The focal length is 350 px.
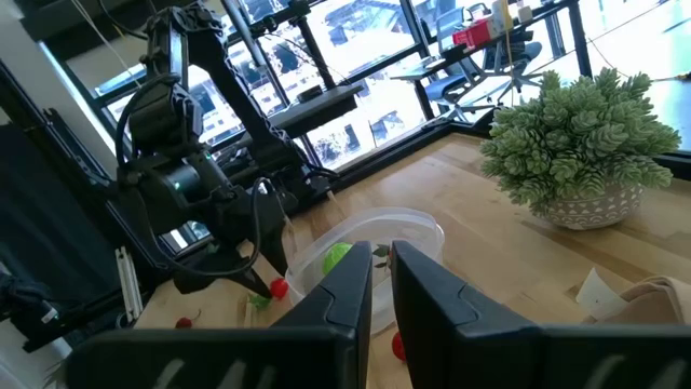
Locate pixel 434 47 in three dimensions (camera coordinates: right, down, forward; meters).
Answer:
(0.842, -1.482, 3.490)

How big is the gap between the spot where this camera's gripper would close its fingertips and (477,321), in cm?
5.1

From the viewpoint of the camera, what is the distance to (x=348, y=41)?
339.1 cm

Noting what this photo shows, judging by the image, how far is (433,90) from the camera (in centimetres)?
297.6

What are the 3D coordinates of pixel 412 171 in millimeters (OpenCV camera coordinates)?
(124, -48, 698)

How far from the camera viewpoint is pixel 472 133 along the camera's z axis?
2.382 ft

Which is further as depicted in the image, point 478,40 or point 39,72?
point 39,72

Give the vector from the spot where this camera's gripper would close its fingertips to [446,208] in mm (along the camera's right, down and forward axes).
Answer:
(131, 0, 407)

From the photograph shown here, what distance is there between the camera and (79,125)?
3.025 meters

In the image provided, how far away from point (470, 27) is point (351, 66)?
151.7 centimetres

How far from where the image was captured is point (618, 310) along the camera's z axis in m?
0.223

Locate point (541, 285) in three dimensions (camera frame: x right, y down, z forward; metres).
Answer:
(0.172, 0.081, 0.313)

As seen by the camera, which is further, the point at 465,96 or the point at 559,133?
the point at 465,96

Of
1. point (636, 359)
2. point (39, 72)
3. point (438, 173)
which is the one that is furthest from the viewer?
point (39, 72)

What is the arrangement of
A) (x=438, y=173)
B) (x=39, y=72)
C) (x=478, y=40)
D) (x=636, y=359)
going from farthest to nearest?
(x=39, y=72), (x=478, y=40), (x=438, y=173), (x=636, y=359)

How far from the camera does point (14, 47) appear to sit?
278.5cm

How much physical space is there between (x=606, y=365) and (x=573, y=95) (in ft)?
1.115

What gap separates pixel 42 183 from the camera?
7.525ft

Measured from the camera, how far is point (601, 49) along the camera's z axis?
3.165 metres

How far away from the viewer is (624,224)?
333 mm

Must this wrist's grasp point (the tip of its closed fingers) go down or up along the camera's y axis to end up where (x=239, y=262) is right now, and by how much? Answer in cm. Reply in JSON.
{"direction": "down", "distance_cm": 5.7}

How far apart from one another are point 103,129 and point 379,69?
260.1 centimetres

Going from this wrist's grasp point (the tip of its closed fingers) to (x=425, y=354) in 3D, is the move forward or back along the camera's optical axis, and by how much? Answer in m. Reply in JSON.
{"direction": "back", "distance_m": 0.037}

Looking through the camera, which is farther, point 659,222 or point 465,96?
point 465,96

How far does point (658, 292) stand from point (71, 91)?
3.918 metres

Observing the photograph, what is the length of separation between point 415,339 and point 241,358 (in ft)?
0.175

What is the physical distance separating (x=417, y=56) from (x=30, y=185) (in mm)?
3276
